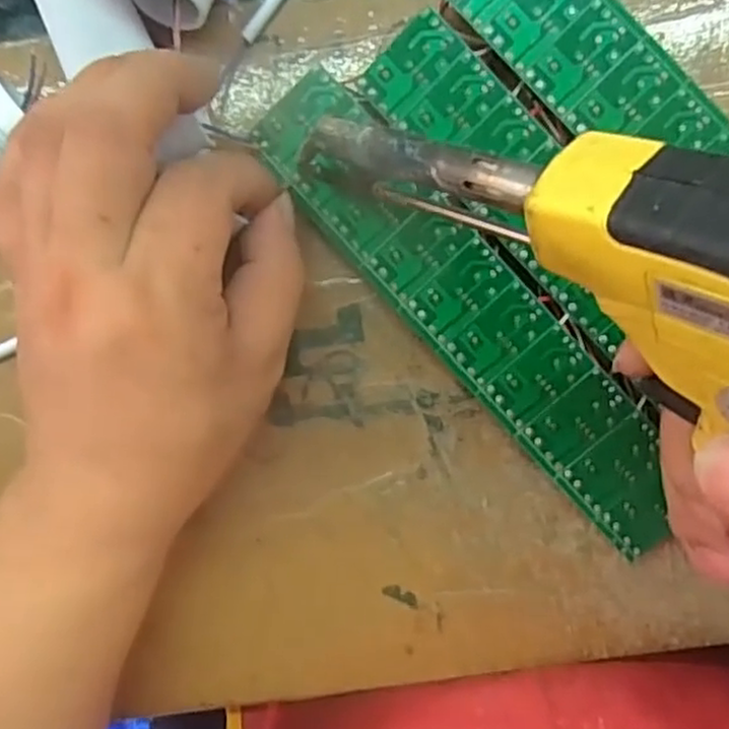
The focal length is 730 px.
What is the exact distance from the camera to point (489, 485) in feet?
0.905

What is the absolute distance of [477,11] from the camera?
0.249 meters

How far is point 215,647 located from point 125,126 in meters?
0.192

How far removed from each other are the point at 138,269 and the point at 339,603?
5.96 inches

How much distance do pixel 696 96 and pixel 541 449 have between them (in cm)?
13.0

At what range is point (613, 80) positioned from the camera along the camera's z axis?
24.7 cm

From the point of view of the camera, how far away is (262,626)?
0.923 feet

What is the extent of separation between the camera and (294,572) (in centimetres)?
28.1

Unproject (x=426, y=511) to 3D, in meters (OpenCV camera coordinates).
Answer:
(0.024, 0.055, 0.277)

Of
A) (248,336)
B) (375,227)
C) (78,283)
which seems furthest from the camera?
(375,227)

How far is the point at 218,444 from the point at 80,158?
0.092m

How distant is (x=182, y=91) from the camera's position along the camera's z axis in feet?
0.698

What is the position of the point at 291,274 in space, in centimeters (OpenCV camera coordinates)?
(-2.4, -3.0, 24.3)

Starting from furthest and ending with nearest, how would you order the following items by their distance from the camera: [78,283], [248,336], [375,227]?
[375,227]
[248,336]
[78,283]

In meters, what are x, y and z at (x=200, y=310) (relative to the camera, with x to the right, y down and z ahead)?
(-0.046, -0.015, 0.205)

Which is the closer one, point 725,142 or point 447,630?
point 725,142

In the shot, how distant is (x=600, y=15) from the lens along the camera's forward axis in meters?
0.245

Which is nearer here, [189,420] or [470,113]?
[189,420]

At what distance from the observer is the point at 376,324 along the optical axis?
0.274m

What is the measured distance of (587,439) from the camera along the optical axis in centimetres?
26.0

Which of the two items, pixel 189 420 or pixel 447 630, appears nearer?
pixel 189 420

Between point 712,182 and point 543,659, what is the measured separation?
199 mm

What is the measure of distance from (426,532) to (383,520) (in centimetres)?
1.7
